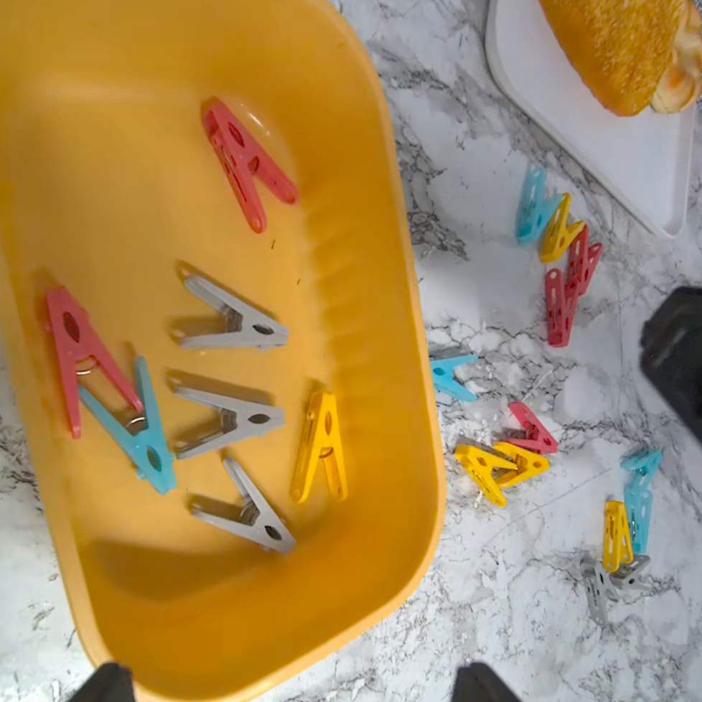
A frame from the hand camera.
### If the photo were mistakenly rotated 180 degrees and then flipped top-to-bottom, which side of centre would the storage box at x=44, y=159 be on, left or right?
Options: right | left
right

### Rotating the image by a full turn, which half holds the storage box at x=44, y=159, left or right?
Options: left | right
left

